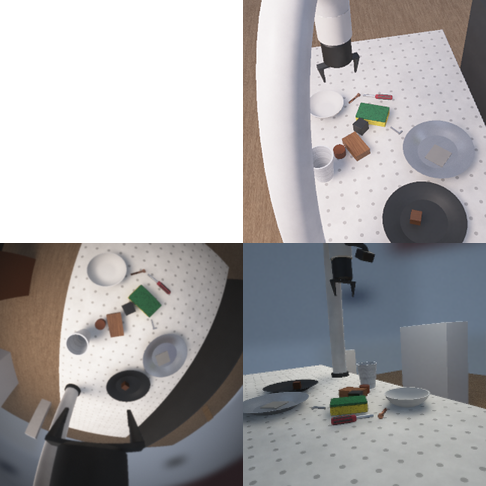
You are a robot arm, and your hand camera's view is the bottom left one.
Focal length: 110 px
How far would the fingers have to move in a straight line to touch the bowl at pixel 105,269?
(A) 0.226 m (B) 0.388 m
B
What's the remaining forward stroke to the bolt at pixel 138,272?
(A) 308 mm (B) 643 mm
A
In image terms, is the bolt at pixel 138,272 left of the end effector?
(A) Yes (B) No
B
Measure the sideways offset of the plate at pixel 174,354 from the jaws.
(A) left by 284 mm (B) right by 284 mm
B
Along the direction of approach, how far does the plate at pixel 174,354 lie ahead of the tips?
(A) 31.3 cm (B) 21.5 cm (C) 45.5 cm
A
